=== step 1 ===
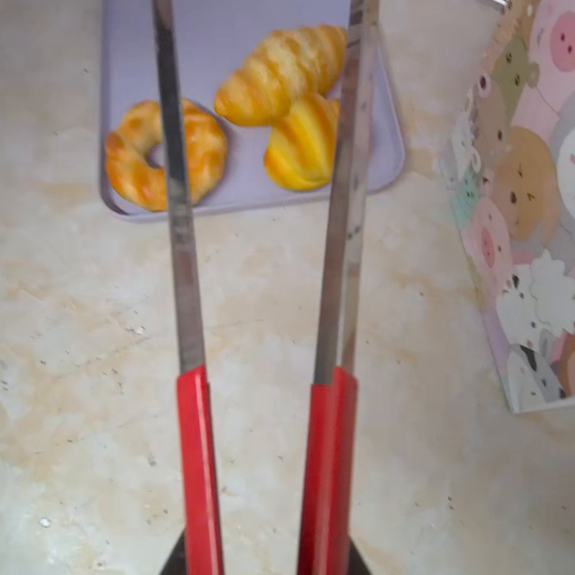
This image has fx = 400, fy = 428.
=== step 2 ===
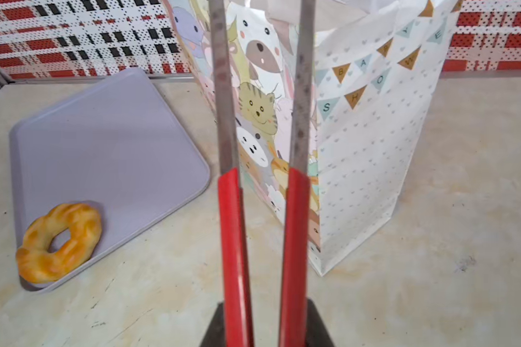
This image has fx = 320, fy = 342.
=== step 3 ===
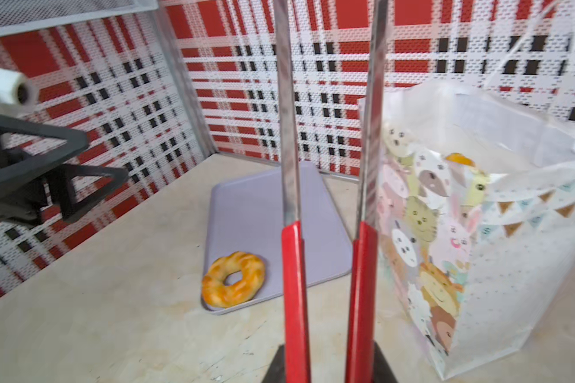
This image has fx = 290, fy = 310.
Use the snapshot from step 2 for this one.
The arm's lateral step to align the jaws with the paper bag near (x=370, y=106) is 7 cm to the right.
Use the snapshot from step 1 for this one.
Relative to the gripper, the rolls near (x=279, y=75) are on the right.
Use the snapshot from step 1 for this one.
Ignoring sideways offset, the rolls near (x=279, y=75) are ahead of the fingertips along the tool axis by 33 cm.
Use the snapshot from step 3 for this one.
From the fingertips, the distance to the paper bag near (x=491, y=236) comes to 19 cm.
